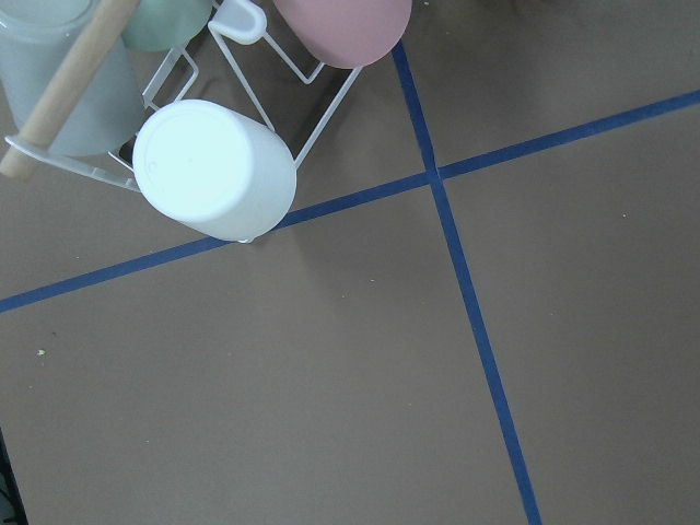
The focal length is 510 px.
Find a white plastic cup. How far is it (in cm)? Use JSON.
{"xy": [212, 168], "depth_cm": 23.5}
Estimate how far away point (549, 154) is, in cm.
38.0
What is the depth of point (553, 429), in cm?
38.3
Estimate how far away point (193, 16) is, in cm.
30.6
